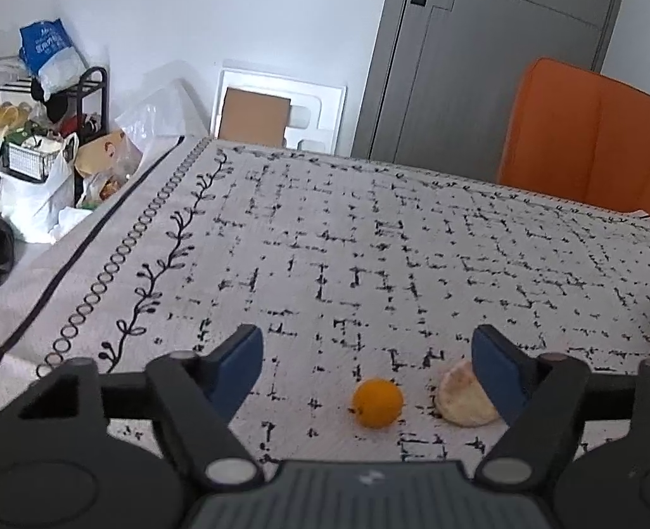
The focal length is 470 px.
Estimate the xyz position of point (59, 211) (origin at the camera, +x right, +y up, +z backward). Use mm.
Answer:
(-908, 158, -1415)

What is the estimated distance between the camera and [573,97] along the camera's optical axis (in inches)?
28.01

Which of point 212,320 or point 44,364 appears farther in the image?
point 212,320

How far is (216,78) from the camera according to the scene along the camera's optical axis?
1604 millimetres

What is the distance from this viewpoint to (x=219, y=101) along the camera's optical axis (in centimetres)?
159.7

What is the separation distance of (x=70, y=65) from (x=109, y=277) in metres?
1.584

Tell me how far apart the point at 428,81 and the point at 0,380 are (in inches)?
64.51

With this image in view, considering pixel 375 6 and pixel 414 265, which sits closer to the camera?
pixel 414 265

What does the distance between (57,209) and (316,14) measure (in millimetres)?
1111

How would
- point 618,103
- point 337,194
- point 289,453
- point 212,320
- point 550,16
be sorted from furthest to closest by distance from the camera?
point 550,16 > point 618,103 > point 337,194 > point 212,320 > point 289,453

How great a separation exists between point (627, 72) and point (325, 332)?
1.649 meters

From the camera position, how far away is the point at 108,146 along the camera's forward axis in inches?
59.30

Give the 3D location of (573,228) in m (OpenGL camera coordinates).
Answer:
(0.267, 0.035, -0.458)

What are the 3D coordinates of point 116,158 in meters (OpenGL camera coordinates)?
(-0.749, 0.359, -1.531)

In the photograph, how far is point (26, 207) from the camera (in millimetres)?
1356

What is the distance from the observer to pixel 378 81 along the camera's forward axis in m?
1.581

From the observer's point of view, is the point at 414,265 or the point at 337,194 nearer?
the point at 414,265

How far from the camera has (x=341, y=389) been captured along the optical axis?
9.68 inches

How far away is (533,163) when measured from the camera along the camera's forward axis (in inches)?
26.90

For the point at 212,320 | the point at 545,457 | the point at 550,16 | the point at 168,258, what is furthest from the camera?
the point at 550,16

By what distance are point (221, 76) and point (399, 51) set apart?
64.3cm

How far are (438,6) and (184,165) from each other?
136.7 cm

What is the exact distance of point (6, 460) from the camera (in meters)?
0.057
